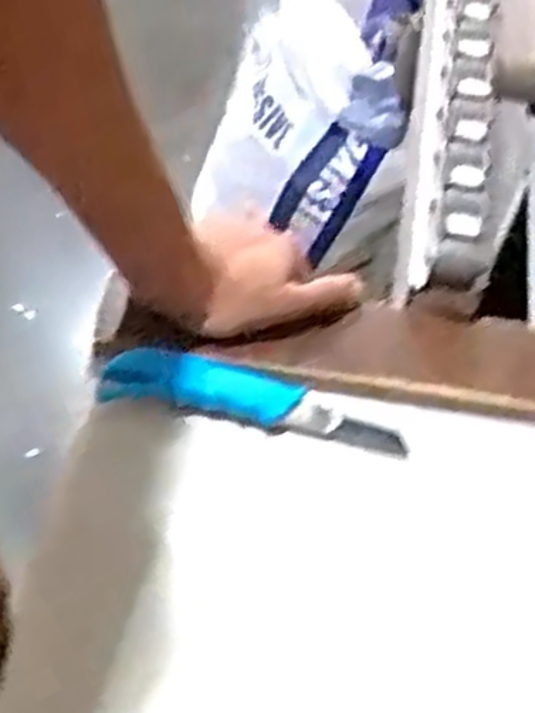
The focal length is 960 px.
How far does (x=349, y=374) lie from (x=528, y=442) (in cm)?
13.3

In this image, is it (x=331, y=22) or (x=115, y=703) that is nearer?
(x=115, y=703)

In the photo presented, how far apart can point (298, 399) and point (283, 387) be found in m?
0.014

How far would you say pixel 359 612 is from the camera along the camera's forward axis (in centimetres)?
80.2

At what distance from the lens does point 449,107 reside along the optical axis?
2.441 ft

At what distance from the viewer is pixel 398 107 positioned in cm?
135.0

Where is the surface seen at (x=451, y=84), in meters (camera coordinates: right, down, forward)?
(0.133, -0.196, 0.747)

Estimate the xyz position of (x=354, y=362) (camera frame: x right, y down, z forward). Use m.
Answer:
(0.054, 0.006, 0.627)

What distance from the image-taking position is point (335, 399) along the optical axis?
2.068ft

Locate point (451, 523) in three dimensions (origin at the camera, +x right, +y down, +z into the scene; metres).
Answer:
(0.141, 0.130, 0.747)

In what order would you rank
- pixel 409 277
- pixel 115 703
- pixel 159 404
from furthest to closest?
pixel 409 277 > pixel 159 404 > pixel 115 703

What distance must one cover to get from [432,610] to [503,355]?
24.8cm

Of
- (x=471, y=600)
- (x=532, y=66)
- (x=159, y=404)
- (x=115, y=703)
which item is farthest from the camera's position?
(x=532, y=66)

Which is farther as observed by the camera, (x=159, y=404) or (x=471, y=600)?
(x=471, y=600)

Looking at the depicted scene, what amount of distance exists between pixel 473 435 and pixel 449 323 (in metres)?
0.076

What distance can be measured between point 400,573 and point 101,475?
32.2cm

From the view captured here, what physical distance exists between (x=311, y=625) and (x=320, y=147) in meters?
0.803

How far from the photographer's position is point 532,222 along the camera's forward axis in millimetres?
1212

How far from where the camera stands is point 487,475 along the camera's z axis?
69.6 cm

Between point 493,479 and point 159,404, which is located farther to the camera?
point 493,479

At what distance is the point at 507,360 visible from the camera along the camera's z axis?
2.130 feet

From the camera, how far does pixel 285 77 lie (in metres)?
1.438

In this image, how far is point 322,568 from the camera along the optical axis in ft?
2.578
